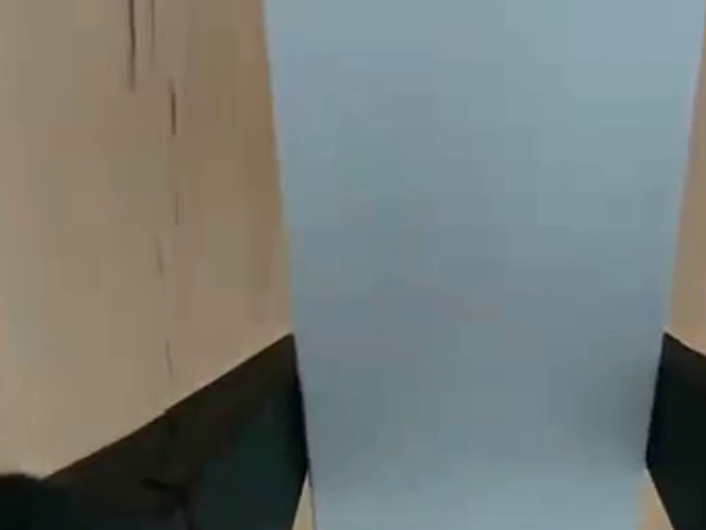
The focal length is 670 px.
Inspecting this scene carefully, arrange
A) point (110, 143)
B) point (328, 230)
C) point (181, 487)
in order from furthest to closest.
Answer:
point (110, 143)
point (328, 230)
point (181, 487)

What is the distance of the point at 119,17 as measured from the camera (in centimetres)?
12.6

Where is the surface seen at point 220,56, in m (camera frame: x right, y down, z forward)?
(-0.025, -0.040, 0.130)

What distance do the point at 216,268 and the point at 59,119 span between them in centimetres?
4.2

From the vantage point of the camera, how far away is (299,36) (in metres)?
0.073

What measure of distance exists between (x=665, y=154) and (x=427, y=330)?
0.036 metres

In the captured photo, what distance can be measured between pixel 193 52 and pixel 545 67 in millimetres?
79

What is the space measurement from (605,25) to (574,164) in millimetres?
16

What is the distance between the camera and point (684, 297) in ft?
0.511

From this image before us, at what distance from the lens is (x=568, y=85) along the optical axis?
2.91 inches

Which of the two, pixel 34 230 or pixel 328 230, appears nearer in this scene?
pixel 328 230

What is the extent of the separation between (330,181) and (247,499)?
3.7 centimetres

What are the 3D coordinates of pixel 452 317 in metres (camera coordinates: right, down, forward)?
(0.013, 0.007, 0.085)

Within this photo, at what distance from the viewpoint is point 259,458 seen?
78 mm

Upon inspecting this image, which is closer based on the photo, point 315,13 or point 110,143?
point 315,13

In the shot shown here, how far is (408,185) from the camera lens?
0.079 metres

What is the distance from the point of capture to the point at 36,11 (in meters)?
0.126

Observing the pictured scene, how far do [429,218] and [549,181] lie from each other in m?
0.015

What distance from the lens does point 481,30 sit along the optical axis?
0.237 feet

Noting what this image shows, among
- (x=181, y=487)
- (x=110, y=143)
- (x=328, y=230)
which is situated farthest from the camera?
(x=110, y=143)

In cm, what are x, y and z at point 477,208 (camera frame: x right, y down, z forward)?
(1.5, -0.7, 8.0)

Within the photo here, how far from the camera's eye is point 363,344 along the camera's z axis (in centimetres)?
8.7

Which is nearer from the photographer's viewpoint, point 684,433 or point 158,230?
point 684,433
